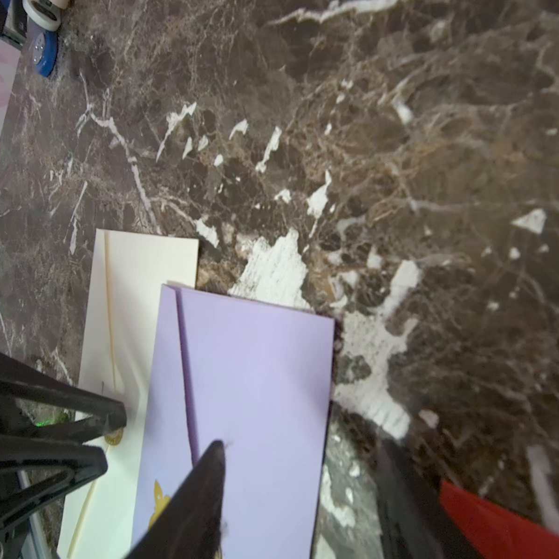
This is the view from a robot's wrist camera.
### With the camera turned upside down around its lens axis, which side of the white envelope at (x=139, y=262) would the purple envelope at (x=242, y=356) be on, right or left?
left

### In standard image pixel coordinates, would the check x(the white envelope at (x=139, y=262)) < x(the purple envelope at (x=242, y=356)) pass?
yes

